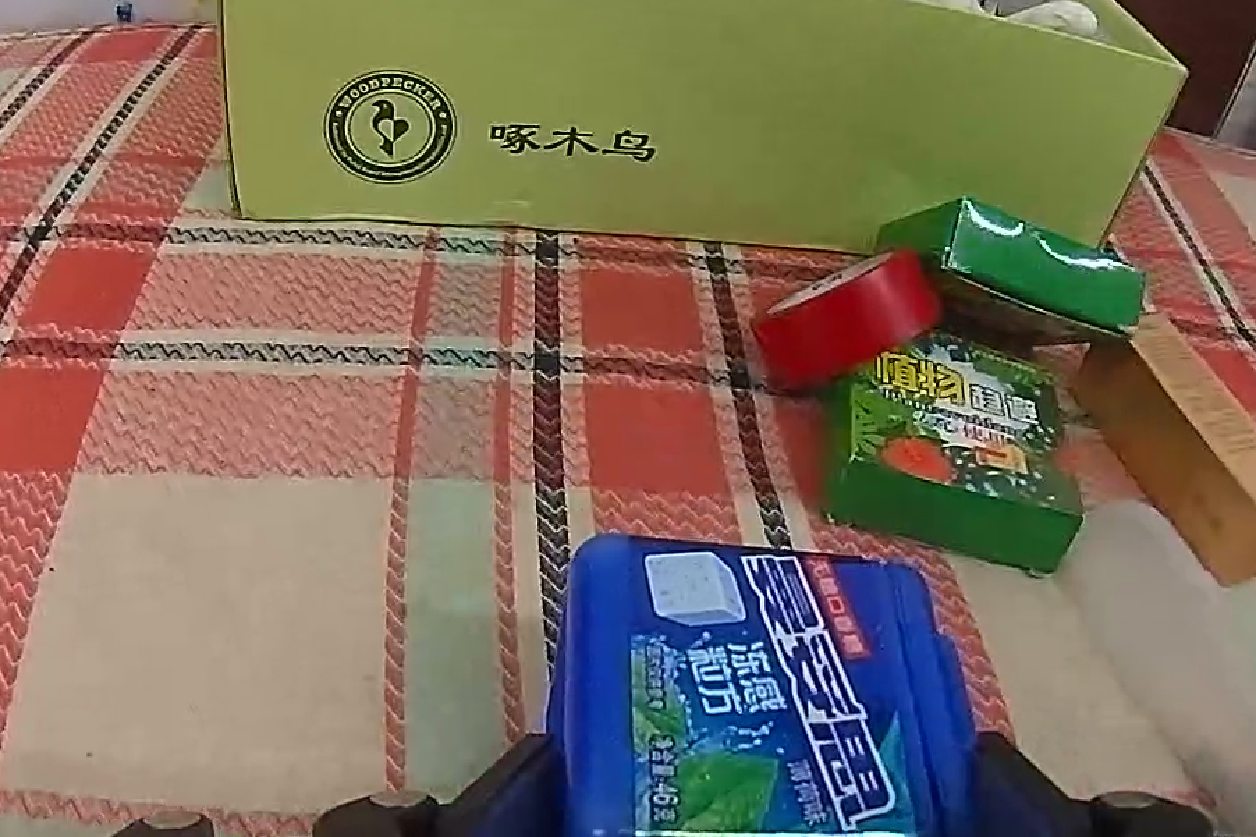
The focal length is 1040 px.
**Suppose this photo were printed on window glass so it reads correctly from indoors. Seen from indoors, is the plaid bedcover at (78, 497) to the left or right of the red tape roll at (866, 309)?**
left

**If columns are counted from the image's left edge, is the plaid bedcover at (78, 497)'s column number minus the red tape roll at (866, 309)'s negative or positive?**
negative

